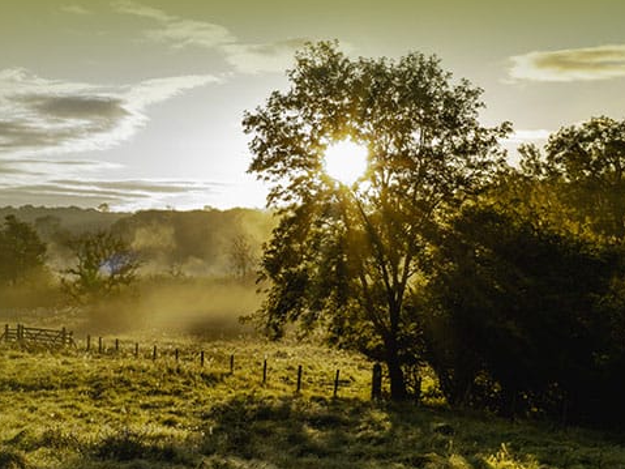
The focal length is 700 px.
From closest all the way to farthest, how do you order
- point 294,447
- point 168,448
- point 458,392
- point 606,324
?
point 168,448
point 294,447
point 606,324
point 458,392

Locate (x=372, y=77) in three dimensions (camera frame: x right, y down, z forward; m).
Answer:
(2.64, -6.92, 31.41)

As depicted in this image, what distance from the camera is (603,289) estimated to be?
28075mm

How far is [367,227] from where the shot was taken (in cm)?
3237

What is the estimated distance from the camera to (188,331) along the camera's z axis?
226ft

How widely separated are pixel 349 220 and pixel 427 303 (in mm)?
5193

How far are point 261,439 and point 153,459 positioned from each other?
5.68m

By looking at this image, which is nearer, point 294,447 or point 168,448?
point 168,448

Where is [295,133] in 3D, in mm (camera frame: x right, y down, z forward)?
(-781, -4518, 31813)

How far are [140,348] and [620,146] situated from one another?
110 ft

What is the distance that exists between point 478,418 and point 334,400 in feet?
20.8

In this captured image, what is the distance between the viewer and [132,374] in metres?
32.5

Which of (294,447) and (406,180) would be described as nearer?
(294,447)

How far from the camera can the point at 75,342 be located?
4856 centimetres

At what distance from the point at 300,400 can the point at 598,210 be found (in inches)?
858

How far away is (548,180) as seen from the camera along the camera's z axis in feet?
138

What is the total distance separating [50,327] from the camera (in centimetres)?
6794

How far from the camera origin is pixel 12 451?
12.4 meters

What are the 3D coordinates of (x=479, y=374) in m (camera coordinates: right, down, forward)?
(7.30, 6.12, 30.85)

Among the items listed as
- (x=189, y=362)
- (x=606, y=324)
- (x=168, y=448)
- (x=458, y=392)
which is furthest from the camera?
(x=189, y=362)

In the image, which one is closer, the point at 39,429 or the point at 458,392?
the point at 39,429

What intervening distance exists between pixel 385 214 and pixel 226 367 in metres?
12.8

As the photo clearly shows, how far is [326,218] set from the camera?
3224cm
